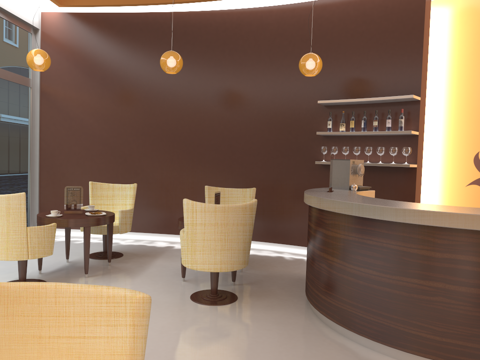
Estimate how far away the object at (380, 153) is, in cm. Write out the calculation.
Endpoints: (381, 146), (379, 163)
Physical size ~ 23.0 cm
Apparent size = sqrt((381 - 379)**2 + (163 - 146)**2) = 17 px
Focal length ~ 420 px
Depth = focal length * physical size / apparent size = 420 * 23.0 / 17 = 568.2 cm
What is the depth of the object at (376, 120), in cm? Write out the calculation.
Endpoints: (376, 110), (375, 131)
Physical size ~ 28.8 cm
Apparent size = sqrt((376 - 375)**2 + (131 - 110)**2) = 21 px
Depth = focal length * physical size / apparent size = 420 * 28.8 / 21 = 576.0 cm
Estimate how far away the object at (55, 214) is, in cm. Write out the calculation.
Endpoints: (46, 215), (62, 215)
Physical size ~ 18.4 cm
Apparent size = 62 - 46 = 16 px
Depth = focal length * physical size / apparent size = 420 * 18.4 / 16 = 483.0 cm
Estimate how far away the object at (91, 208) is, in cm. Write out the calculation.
Endpoints: (82, 208), (97, 208)
Physical size ~ 18.9 cm
Apparent size = 97 - 82 = 15 px
Depth = focal length * physical size / apparent size = 420 * 18.9 / 15 = 529.2 cm
